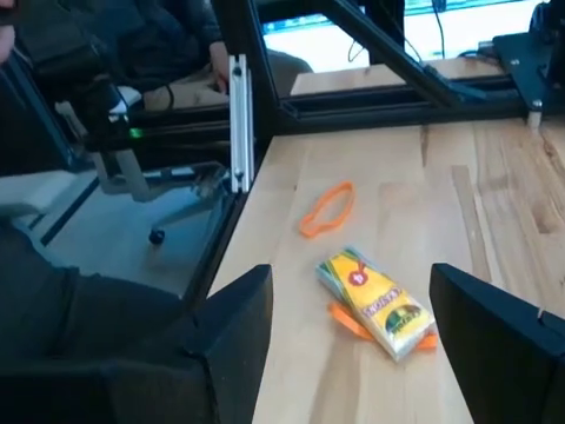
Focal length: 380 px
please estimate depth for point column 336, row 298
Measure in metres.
0.294 metres

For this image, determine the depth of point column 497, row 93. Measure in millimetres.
411 millimetres

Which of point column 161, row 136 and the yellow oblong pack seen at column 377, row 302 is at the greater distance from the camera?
point column 161, row 136

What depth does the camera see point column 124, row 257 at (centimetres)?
168.8 centimetres

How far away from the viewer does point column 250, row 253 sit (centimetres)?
35.5 centimetres

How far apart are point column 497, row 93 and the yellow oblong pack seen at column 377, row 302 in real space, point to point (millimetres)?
307 millimetres

